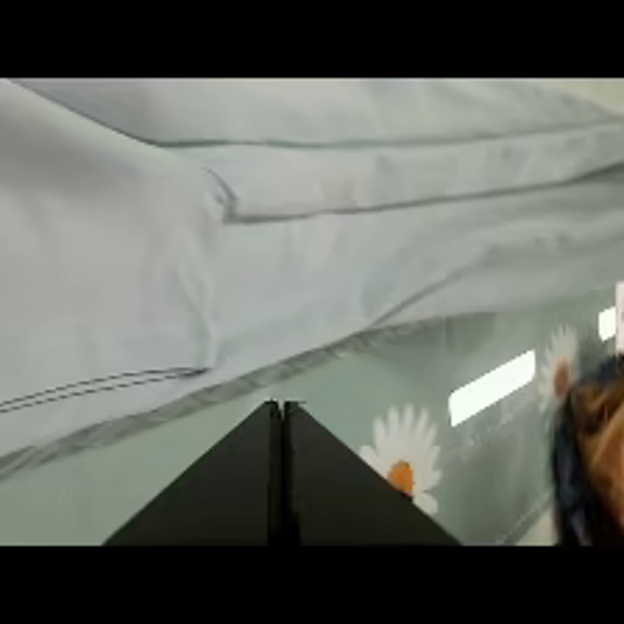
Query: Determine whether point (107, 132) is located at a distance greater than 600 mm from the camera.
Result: No.
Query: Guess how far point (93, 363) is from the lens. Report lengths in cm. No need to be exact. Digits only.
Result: 29
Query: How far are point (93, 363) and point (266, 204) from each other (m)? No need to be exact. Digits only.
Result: 0.13
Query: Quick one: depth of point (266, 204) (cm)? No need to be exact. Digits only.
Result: 36
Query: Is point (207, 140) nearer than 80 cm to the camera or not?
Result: Yes.
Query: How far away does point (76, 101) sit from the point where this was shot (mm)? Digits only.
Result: 269
